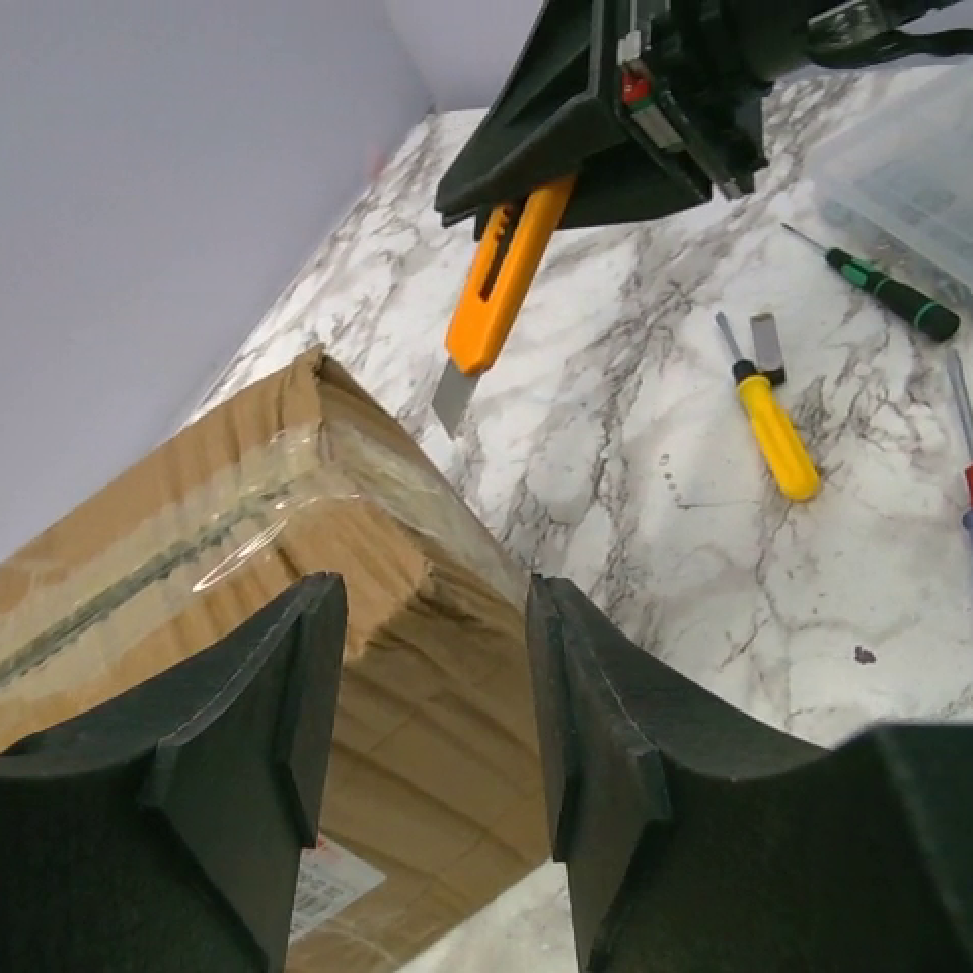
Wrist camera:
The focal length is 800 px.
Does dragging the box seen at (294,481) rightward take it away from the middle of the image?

no

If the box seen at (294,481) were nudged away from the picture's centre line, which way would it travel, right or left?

left

